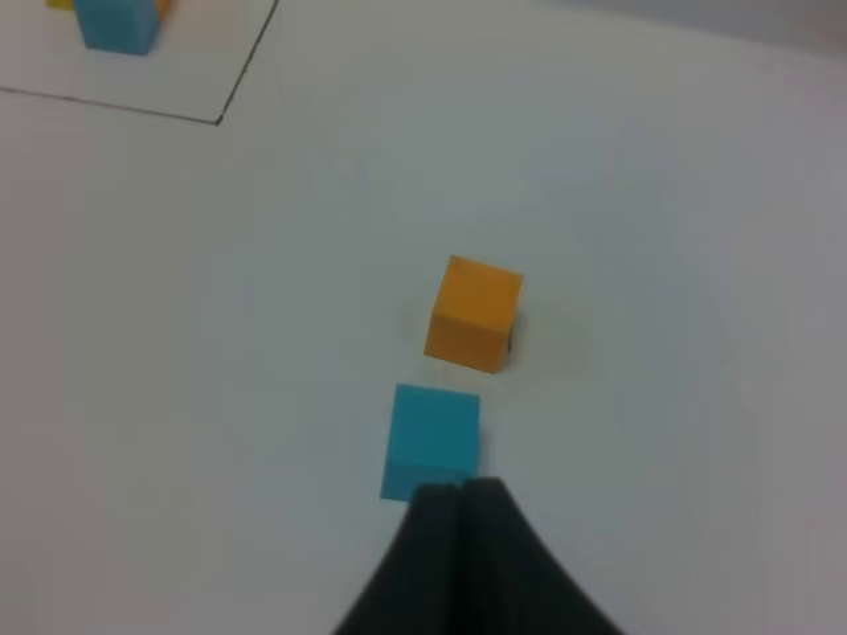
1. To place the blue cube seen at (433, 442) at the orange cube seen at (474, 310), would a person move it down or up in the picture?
Up.
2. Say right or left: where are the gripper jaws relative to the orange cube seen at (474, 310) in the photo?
Left.
